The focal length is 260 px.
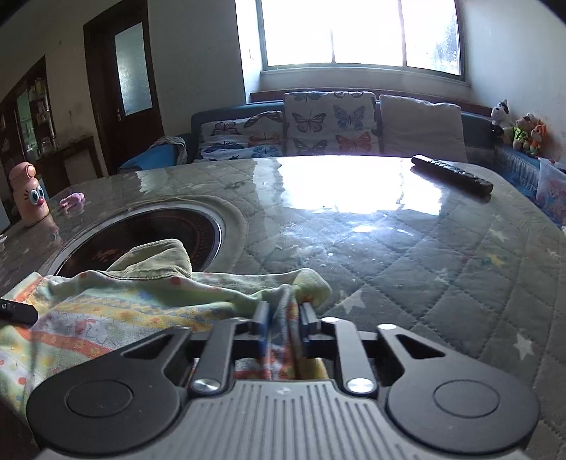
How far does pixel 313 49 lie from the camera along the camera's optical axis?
81.79 inches

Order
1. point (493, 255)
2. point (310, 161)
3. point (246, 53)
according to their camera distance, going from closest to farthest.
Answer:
point (493, 255), point (310, 161), point (246, 53)

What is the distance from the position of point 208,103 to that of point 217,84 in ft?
0.59

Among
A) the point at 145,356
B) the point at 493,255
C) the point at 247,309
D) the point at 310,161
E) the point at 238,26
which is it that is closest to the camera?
the point at 145,356

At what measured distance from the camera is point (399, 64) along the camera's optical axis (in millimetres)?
1978

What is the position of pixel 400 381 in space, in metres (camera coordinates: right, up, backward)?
(0.029, -0.034, -0.054)

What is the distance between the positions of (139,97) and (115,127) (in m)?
0.44

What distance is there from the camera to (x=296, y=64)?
2166mm

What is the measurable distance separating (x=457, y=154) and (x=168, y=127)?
2.28 meters

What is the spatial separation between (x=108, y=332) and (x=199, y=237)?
6.72 inches

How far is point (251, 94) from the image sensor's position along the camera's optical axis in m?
1.93

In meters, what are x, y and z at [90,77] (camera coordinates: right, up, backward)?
(-1.991, 1.729, -1.734)

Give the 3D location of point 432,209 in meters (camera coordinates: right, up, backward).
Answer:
(0.193, 0.045, -0.297)

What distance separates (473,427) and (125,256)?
0.29 meters

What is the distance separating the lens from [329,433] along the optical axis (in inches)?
1.59

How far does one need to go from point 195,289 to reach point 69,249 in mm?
298

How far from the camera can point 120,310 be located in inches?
6.04

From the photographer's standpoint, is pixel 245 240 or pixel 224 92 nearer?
pixel 245 240

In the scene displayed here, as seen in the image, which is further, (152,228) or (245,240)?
(152,228)

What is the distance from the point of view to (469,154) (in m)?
1.43

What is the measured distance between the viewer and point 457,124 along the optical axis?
4.437ft

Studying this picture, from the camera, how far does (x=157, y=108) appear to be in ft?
6.23

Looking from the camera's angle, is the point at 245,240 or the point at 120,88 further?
the point at 120,88
